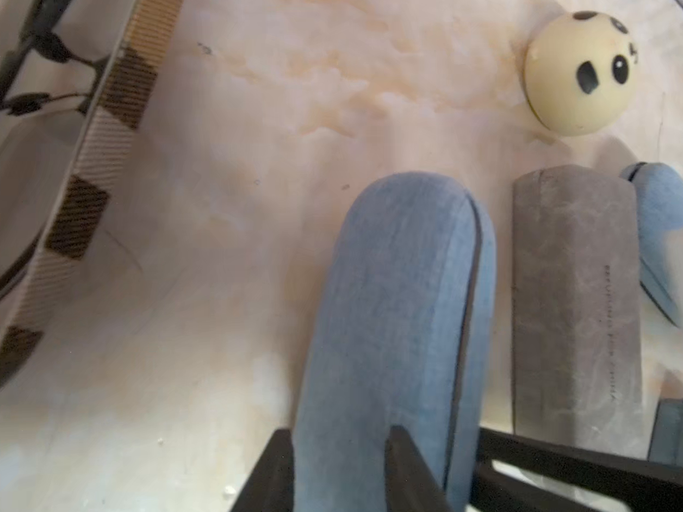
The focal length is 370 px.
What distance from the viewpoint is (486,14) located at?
216mm

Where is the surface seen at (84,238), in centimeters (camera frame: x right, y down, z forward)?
(-6.0, -0.4, 8.4)

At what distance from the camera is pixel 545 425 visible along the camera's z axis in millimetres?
193

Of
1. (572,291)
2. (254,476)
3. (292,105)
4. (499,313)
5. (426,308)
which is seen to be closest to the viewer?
(254,476)

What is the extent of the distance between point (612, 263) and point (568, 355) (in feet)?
0.187

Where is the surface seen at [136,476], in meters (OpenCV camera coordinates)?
(-0.069, 0.069, 0.126)

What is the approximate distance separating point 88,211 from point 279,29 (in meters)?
0.113

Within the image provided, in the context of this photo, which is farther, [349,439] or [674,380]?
[674,380]

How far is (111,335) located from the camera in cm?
12.4

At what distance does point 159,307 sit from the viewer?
13.0 centimetres

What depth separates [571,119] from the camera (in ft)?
0.708

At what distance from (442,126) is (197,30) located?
0.413 feet

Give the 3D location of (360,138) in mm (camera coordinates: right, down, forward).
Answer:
(9, -52, 172)

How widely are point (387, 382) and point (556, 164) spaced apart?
20.8 cm

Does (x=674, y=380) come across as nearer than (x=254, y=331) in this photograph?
No

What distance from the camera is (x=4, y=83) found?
0.089 meters

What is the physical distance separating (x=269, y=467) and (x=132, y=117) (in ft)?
0.276

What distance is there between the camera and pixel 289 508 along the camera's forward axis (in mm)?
86

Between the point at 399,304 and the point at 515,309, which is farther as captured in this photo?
the point at 515,309

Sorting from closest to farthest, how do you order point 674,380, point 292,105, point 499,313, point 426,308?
point 426,308 < point 292,105 < point 499,313 < point 674,380

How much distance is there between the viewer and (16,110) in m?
0.102

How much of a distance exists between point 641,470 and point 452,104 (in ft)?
0.547

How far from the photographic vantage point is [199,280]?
13.7cm
